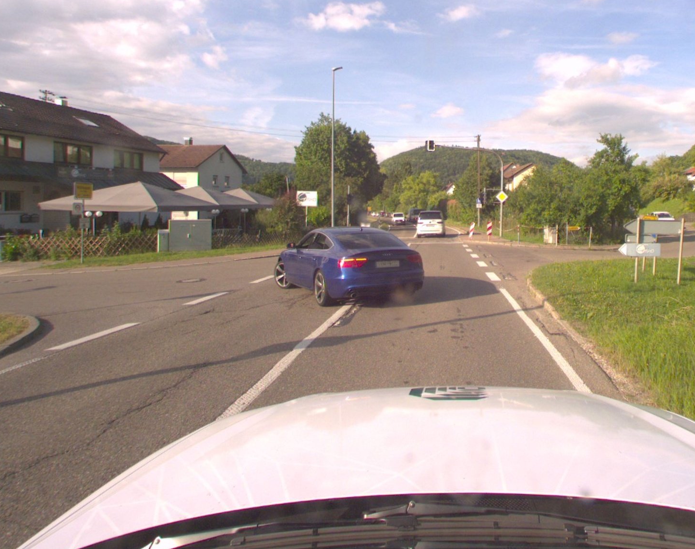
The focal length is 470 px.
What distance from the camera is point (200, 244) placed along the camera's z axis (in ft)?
81.3

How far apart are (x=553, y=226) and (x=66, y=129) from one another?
110 feet

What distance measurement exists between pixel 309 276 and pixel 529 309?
4.21 metres

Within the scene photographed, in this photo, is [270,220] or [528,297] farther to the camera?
[270,220]

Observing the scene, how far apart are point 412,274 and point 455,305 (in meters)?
0.91

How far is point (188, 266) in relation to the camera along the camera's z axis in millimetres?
19660

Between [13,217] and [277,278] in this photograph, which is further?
[13,217]

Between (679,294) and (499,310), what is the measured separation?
4.39 meters

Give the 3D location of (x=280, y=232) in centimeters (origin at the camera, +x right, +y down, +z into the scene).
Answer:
(-404, -279, 3171)

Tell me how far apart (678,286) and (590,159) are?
18633 millimetres

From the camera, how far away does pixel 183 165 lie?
51377 mm

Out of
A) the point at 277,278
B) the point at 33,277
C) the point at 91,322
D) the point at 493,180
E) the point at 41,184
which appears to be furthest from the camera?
the point at 493,180

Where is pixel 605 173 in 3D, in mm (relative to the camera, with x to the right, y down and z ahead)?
(15752, -5929, 25411)

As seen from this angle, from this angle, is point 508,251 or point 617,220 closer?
point 508,251

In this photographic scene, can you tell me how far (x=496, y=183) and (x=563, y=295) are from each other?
1822 inches

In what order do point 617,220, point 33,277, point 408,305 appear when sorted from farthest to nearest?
1. point 617,220
2. point 33,277
3. point 408,305

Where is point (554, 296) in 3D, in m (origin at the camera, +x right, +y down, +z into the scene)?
(3.57, 0.41, 7.60)

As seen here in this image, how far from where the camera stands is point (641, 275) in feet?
35.3

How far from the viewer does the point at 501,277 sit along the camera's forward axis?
1119 centimetres

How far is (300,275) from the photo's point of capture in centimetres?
998

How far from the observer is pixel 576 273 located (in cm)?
1050

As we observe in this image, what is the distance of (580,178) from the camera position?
25.3 meters

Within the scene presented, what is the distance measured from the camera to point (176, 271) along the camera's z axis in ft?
57.3
